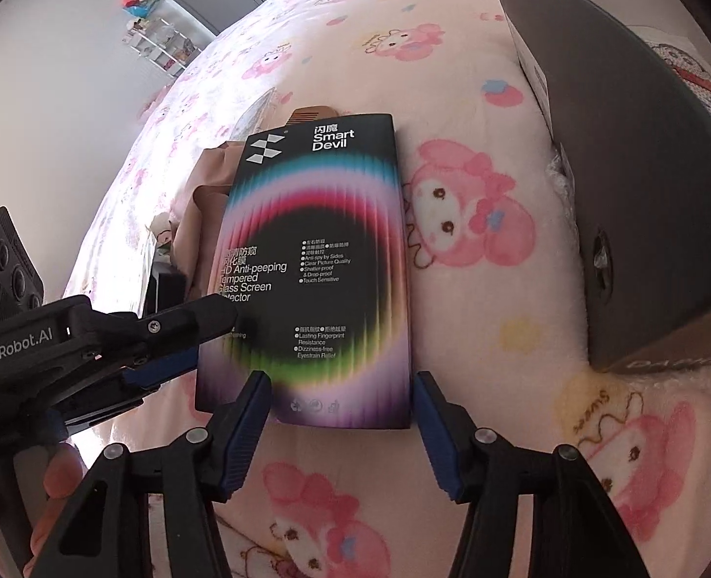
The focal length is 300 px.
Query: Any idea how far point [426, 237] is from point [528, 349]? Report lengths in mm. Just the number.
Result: 73
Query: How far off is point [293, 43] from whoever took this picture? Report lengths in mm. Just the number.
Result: 308
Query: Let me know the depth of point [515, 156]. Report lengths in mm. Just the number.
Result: 134
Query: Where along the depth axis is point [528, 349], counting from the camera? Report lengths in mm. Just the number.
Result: 107
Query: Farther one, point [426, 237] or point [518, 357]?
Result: point [426, 237]
